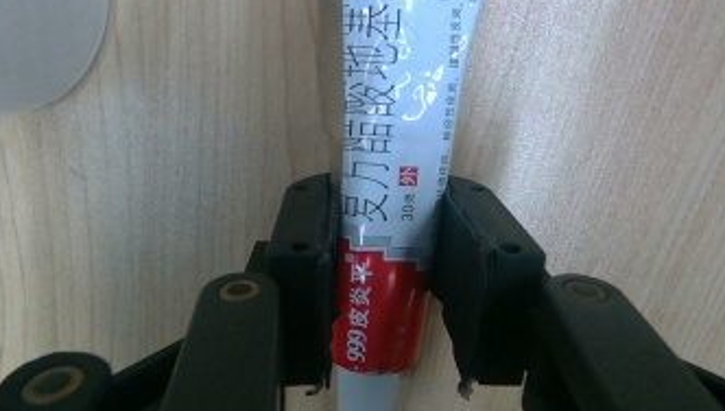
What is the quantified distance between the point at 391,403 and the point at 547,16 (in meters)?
0.083

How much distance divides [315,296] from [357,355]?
0.066 ft

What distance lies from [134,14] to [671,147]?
11.8cm

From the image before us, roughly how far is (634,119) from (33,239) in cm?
14.3

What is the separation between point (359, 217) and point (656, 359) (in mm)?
46

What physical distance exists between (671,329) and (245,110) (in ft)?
0.375

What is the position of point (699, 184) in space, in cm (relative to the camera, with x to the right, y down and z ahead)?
(7.4, -0.5, 10.6)

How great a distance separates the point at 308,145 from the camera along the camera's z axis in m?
0.106

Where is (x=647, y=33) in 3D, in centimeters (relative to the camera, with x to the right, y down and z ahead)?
(5.7, -3.4, 9.6)

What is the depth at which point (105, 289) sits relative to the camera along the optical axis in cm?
12.0

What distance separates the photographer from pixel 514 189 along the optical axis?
4.24 inches

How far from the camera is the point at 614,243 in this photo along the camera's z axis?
0.366 feet

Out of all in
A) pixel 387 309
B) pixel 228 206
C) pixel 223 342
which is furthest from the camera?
pixel 228 206

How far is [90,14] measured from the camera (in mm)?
97

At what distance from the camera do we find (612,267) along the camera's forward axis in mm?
114

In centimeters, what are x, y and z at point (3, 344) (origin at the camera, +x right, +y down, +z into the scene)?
(-10.0, 3.9, 12.7)

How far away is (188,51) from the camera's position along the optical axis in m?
0.099

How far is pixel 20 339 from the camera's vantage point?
4.96 inches

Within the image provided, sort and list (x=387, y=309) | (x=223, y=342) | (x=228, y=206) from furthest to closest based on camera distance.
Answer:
(x=228, y=206)
(x=387, y=309)
(x=223, y=342)

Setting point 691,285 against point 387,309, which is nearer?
point 387,309

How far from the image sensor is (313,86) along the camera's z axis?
10.1cm

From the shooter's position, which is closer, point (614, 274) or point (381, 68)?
point (381, 68)
